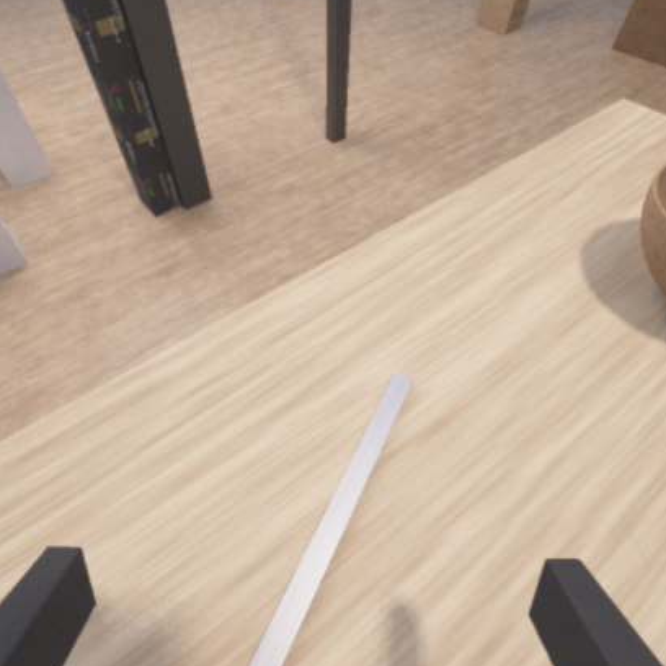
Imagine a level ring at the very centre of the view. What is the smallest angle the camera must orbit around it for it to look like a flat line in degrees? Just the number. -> 51
